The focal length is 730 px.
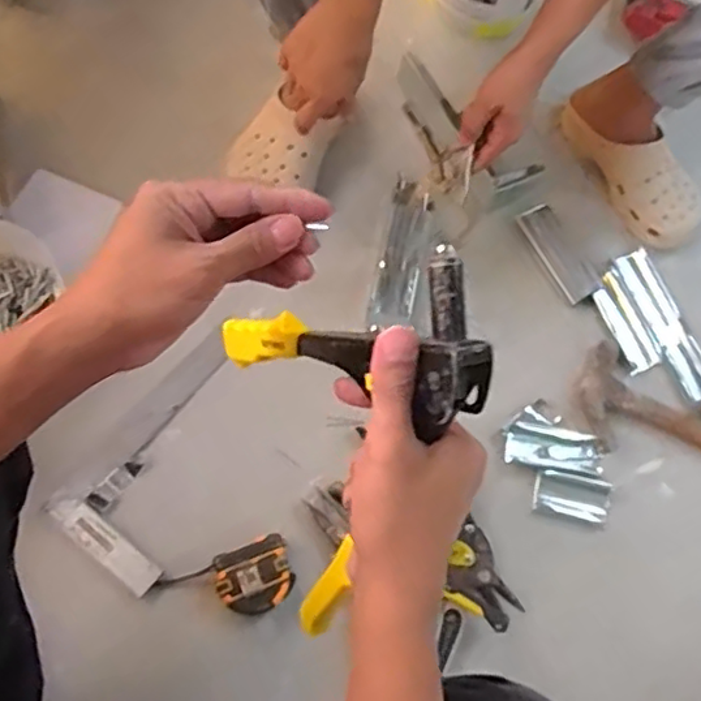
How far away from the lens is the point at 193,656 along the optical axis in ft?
2.39

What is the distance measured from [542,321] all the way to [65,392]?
665mm

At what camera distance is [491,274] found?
0.94 metres

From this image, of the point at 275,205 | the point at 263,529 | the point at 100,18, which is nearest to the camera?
the point at 275,205

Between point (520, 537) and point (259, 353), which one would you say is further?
point (520, 537)

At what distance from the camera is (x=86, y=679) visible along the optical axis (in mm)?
709

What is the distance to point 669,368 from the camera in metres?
0.92

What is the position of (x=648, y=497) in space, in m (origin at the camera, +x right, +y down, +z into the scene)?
(0.350, 0.172, 0.860)

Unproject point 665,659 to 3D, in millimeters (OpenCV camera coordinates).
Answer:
(342, 337, 798)

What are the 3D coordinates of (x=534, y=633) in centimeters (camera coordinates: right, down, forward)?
(20.6, 31.6, 81.9)

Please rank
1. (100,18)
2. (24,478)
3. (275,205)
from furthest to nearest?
1. (100,18)
2. (24,478)
3. (275,205)

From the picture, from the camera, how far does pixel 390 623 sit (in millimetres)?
354

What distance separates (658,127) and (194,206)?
2.527 feet

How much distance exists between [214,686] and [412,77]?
768mm

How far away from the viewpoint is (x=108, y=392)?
31.85 inches

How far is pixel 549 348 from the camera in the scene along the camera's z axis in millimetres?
902

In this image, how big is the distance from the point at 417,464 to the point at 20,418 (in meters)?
0.20

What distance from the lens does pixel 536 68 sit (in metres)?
0.78

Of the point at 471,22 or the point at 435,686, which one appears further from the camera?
the point at 471,22

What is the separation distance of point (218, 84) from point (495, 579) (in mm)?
754

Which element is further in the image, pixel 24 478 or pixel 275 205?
pixel 24 478

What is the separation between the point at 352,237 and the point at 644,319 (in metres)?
0.39

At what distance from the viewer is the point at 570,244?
0.96 metres
